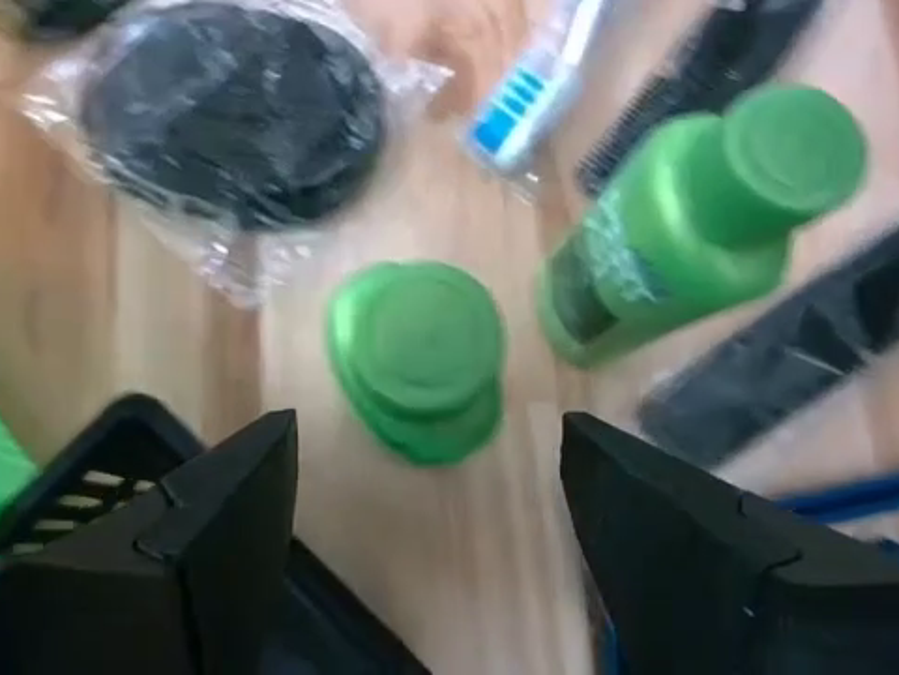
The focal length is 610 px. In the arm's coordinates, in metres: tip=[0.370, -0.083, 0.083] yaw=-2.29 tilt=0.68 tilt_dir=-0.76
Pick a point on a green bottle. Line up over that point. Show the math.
Green bottle: at (675, 254)
Going straight down, the gripper lands at: (405, 488)
Error right in the picture: about 0.046 m
Error up in the picture: about 0.035 m
Picture right, in the arm's axes = (cos(yaw), sin(yaw)) = (cos(-2.29), sin(-2.29)) = (-0.659, -0.752)
Picture up, in the arm's axes = (-sin(yaw), cos(yaw)) = (0.752, -0.659)
Move = error right * picture right + error up * picture up = 0.046 * (-0.659, -0.752) + 0.035 * (0.752, -0.659) = (-0.004, -0.058) m
Goal = tip + move = (0.370, -0.083) + (-0.004, -0.058) = (0.366, -0.141) m
Distance to move = sqrt((-0.004)^2 + (-0.058)^2) = 0.058 m
Lined up before the move (within 0.02 m)? 0.058 >= 0.02, so no
